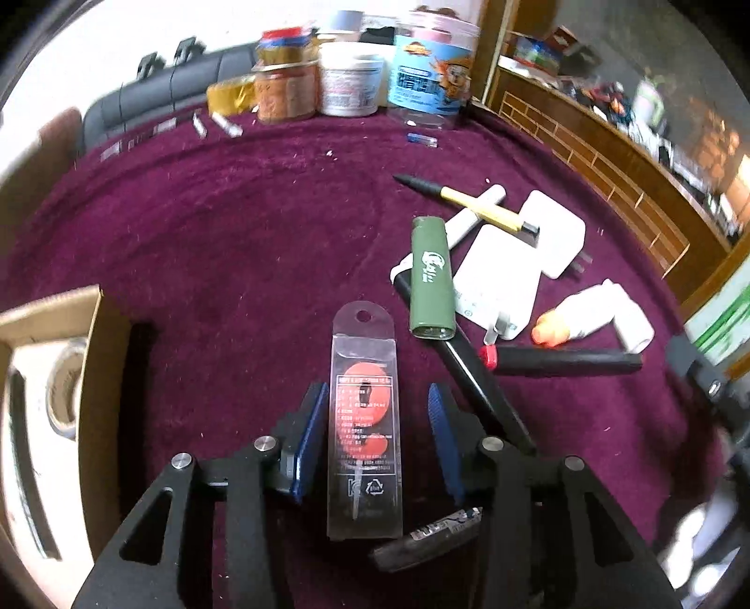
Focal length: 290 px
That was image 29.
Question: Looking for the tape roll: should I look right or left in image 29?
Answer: left

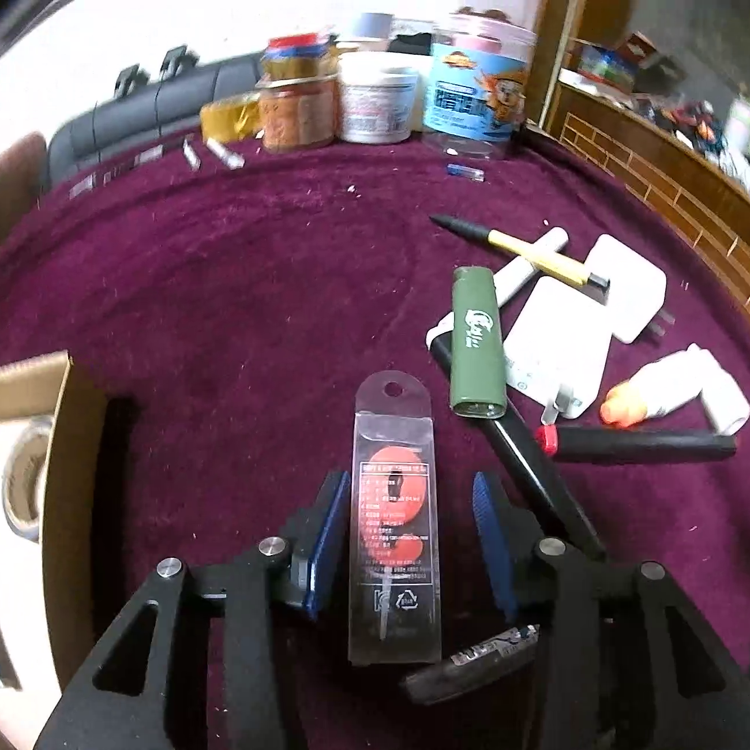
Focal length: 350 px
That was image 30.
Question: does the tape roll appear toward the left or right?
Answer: left

